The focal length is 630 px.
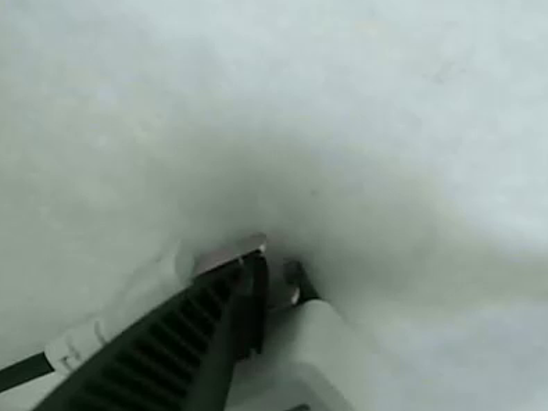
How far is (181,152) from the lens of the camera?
135mm

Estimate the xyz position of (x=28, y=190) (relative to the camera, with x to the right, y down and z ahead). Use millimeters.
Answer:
(-55, -3, 142)

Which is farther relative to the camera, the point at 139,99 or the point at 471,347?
the point at 471,347

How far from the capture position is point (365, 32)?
0.390ft

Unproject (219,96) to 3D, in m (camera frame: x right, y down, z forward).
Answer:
(-0.011, -0.022, 0.127)

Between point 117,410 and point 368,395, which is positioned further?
point 368,395

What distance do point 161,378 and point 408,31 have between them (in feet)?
0.25

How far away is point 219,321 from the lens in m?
0.12

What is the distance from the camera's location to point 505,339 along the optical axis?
0.17 metres

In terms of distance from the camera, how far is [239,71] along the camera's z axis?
0.12 meters

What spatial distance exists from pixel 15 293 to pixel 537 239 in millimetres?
128

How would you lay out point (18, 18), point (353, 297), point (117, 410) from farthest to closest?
point (353, 297)
point (18, 18)
point (117, 410)

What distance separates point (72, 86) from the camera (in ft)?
0.41

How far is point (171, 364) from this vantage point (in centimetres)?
10.2

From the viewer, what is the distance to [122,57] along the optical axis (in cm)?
12.3

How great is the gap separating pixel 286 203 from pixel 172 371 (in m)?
0.05

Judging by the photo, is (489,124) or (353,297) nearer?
(489,124)

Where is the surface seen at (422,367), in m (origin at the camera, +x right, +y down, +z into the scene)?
(0.041, 0.045, 0.176)

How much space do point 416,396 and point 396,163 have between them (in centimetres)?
8.1

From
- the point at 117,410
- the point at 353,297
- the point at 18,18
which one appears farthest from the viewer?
the point at 353,297

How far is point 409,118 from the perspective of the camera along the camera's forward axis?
130 mm

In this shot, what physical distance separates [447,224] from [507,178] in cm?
1.7

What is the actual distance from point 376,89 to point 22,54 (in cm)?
7.0
